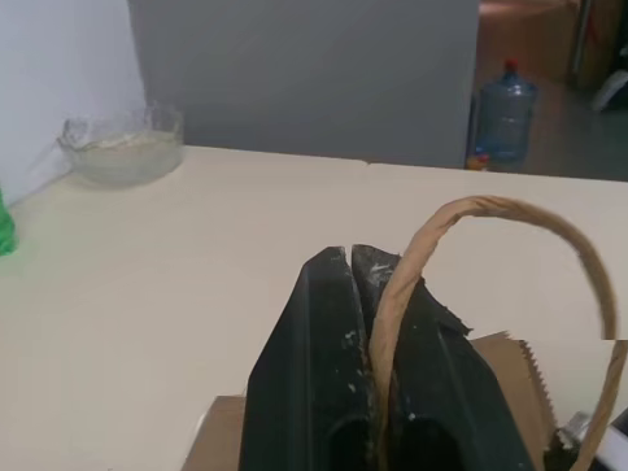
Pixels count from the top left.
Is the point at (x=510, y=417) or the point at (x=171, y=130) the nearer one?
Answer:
The point at (x=510, y=417)
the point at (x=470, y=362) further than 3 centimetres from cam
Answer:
Yes
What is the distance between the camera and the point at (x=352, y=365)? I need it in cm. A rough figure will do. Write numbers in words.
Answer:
Six centimetres
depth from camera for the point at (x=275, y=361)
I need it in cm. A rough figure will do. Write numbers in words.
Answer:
Seven centimetres
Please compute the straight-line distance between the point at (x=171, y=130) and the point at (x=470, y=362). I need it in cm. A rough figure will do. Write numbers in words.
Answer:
Seventy-four centimetres
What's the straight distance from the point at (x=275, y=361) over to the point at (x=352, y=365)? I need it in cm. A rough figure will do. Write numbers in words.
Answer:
One centimetre
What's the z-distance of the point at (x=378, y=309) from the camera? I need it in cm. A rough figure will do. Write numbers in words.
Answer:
Seven centimetres
